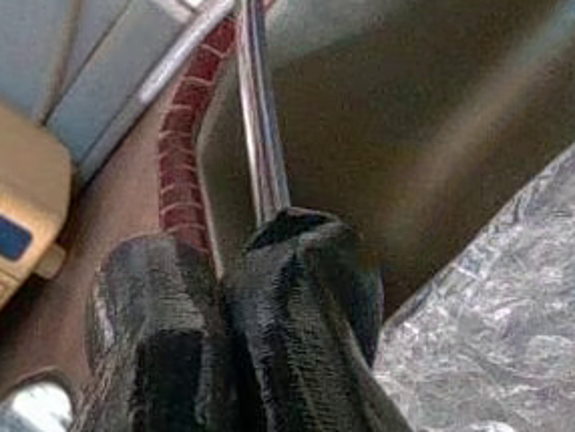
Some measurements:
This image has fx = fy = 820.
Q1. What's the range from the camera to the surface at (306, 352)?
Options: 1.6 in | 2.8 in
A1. 2.8 in

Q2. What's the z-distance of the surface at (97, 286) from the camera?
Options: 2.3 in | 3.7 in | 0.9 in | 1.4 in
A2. 3.7 in

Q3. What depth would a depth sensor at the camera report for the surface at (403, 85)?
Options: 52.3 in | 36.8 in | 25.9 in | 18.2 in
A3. 18.2 in

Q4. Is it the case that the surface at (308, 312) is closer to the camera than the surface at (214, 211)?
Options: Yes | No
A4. Yes

